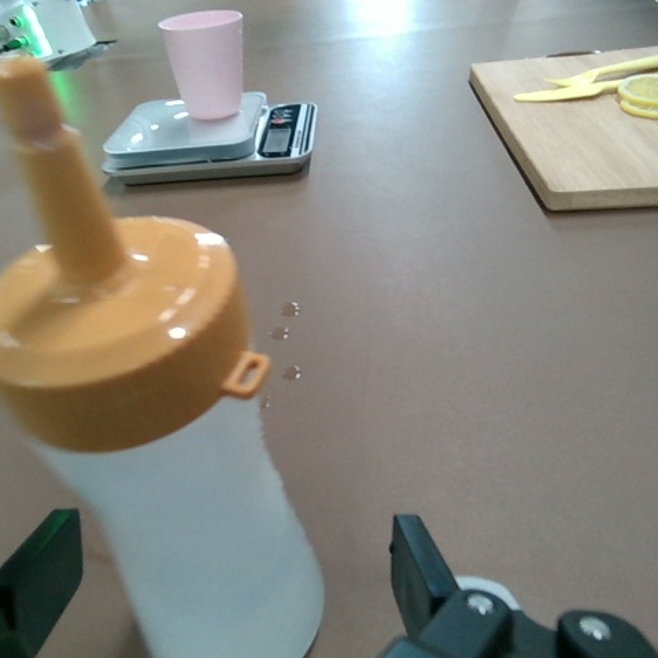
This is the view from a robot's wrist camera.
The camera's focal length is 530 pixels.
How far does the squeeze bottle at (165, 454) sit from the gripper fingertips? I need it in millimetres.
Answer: approximately 74 millimetres
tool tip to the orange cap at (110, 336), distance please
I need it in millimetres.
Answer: approximately 97 millimetres
